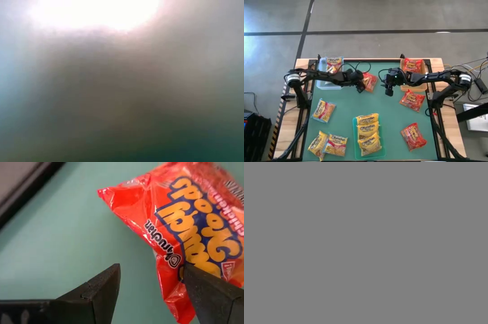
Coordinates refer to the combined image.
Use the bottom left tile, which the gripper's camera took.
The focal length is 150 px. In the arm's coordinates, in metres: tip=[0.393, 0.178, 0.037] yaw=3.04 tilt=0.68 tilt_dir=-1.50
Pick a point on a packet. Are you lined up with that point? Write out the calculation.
Packet: pixel (196, 229)
Where the gripper would land, going straight down: (155, 275)
Error right in the picture ≈ 0.033 m
Error up in the picture ≈ 0.027 m
Picture right, in the arm's axes = (cos(yaw), sin(yaw)) = (cos(3.04), sin(3.04)) = (-0.995, 0.101)
Picture up, in the arm's axes = (-sin(yaw), cos(yaw)) = (-0.101, -0.995)
Move = error right · picture right + error up · picture up = 0.033 · (-0.995, 0.101) + 0.027 · (-0.101, -0.995) = (-0.036, -0.024) m
New position = tip + move = (0.393, 0.178) + (-0.036, -0.024) = (0.357, 0.154) m
Length of the move = √((-0.036)² + (-0.024)²) = 0.043 m
Lined up (within 0.02 m)? 0.043 ≥ 0.02, so no
